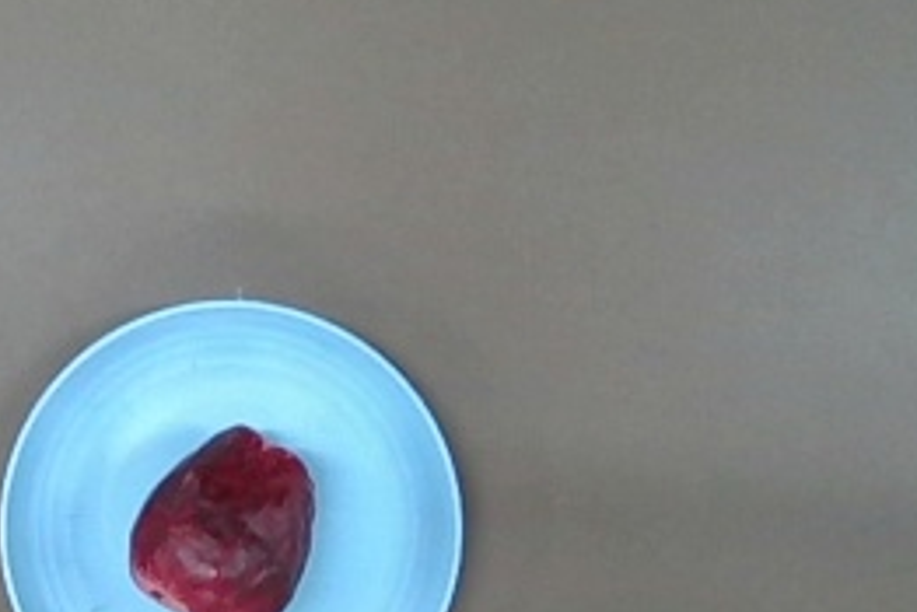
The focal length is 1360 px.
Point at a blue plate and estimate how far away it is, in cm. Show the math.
Position in the image: (204, 368)
Edges: (1, 529), (460, 529)
Size in pixels = 460 - 1 = 459 px
Real size: about 19.9 cm
Depth = focal length * real size / size in pixels = 1360 * 19.9 / 459 = 59.0 cm
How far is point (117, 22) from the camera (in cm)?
59.5
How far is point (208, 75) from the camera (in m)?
0.60
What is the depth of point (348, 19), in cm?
59.6
